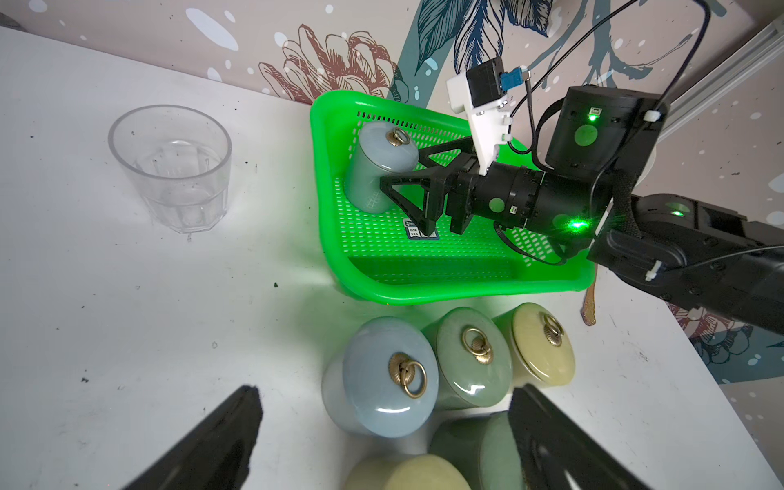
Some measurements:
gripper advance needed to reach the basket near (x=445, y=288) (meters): 0.147
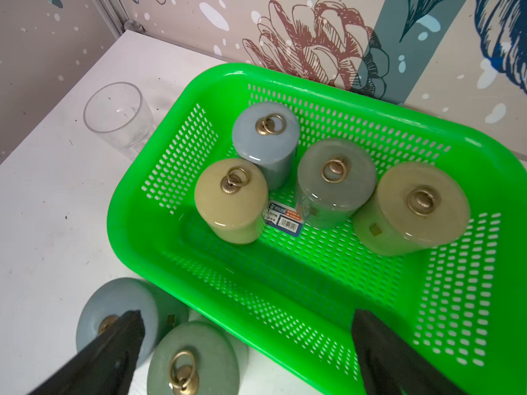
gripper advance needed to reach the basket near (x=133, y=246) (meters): 0.113
